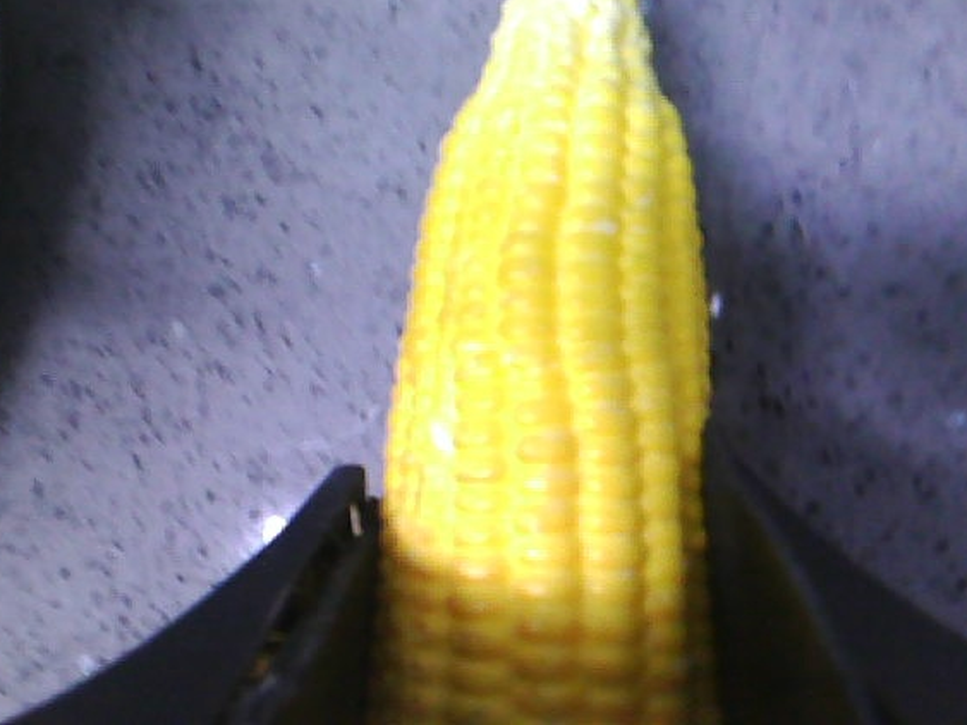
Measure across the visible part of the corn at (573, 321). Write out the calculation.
Physical span ~ 4.2 cm
Opposite edges: (406, 321), (708, 321)
Apparent span = 708 - 406 = 302 px
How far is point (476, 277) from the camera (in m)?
0.106
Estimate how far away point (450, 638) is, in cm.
9.1
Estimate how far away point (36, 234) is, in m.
0.189
